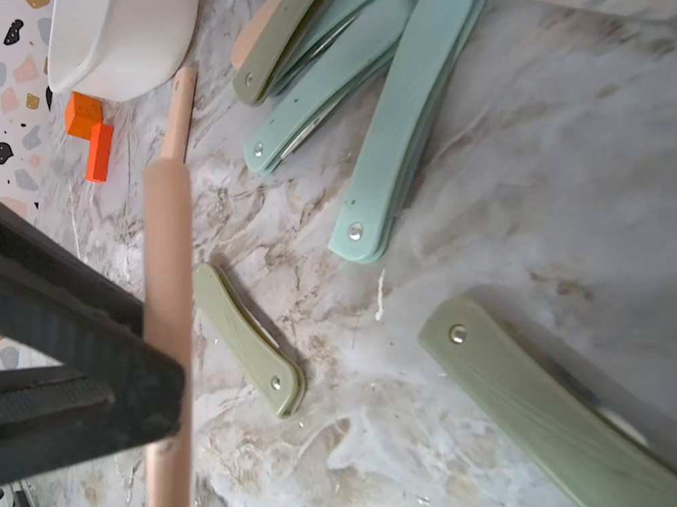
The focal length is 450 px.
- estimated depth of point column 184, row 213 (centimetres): 9.5
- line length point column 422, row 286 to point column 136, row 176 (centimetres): 27.3
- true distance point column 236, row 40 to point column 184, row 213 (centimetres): 18.9
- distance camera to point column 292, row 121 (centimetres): 21.4
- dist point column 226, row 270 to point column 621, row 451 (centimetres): 18.2
